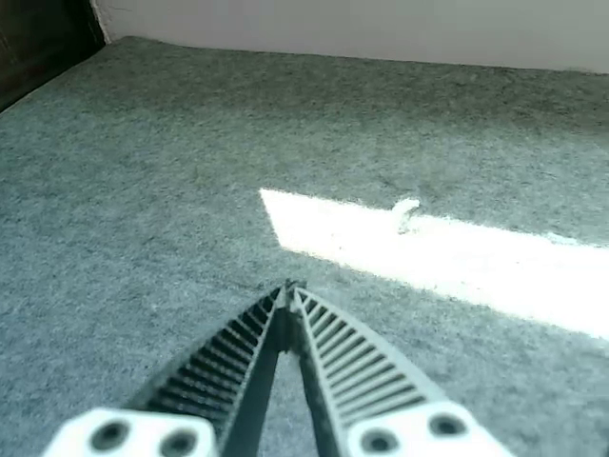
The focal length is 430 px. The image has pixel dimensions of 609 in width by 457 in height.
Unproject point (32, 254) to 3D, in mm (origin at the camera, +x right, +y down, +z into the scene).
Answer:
(-175, 17, 279)

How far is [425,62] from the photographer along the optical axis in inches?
16.14

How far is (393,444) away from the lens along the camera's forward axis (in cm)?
7.3

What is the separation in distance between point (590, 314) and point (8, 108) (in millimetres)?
516

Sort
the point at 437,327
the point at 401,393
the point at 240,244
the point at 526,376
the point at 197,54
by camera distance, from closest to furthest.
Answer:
the point at 401,393 → the point at 526,376 → the point at 437,327 → the point at 240,244 → the point at 197,54

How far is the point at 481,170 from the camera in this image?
292mm

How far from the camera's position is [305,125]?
0.35 meters

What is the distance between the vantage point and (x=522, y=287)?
0.738ft

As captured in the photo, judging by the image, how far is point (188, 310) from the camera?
236 mm

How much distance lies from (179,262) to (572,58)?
35.9cm

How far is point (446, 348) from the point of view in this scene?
0.675 ft

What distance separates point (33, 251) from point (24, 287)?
0.097 feet

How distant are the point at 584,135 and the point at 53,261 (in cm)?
37.0

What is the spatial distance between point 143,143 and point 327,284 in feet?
0.70

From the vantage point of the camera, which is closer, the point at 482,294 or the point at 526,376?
the point at 526,376

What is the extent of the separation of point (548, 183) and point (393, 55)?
20.9cm

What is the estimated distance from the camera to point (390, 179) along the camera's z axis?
0.968ft

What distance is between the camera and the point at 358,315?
0.22 metres

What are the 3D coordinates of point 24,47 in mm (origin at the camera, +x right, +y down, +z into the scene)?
(-288, -186, 441)

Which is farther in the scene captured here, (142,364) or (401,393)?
(142,364)

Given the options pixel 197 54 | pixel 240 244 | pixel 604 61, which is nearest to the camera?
pixel 240 244

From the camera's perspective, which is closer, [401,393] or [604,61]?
[401,393]

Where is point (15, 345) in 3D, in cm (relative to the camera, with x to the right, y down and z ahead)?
(-15.6, 6.3, 23.2)
